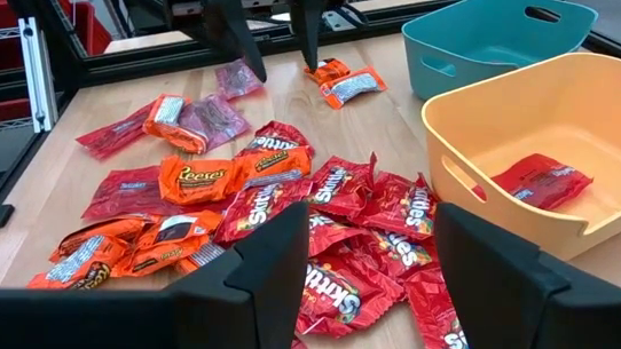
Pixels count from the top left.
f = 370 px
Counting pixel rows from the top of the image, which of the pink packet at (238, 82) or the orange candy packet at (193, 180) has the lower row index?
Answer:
the pink packet
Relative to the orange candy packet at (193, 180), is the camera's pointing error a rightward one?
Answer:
yes
